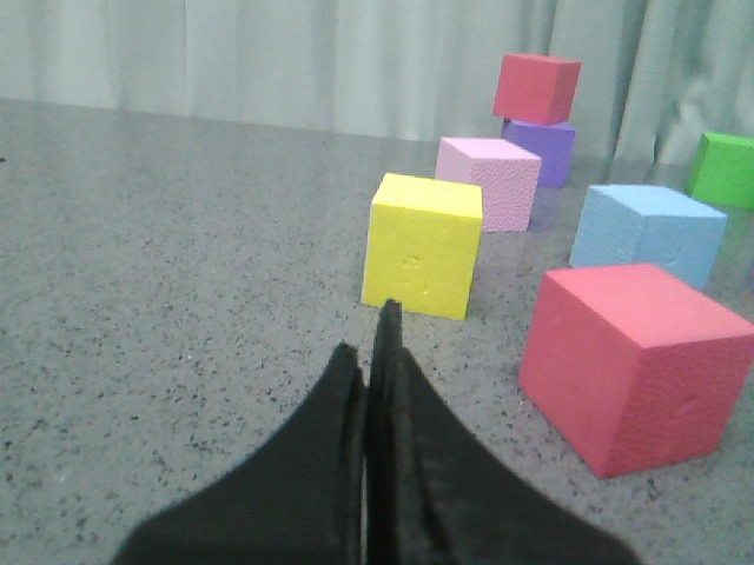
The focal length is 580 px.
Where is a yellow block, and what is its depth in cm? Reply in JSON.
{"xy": [425, 220], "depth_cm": 30.6}
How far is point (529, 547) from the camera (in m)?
0.06
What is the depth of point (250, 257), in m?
0.38
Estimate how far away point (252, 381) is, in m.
0.26
